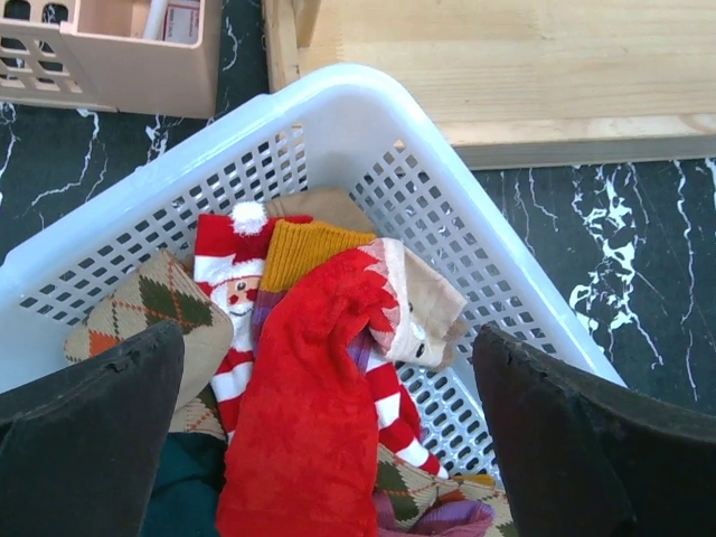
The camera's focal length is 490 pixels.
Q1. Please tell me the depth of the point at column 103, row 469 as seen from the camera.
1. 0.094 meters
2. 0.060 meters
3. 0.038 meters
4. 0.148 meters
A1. 1.

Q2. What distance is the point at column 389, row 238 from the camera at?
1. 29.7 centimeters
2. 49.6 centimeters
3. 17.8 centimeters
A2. 1.

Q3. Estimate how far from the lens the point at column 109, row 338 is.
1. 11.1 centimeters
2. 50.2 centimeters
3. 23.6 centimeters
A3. 3.

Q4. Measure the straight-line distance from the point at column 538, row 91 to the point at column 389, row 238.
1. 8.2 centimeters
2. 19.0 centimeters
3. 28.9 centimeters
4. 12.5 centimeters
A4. 2.

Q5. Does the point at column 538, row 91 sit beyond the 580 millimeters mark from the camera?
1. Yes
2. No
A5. 2.

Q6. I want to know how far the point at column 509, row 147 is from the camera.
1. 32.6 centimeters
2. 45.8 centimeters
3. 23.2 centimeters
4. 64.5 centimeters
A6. 1.

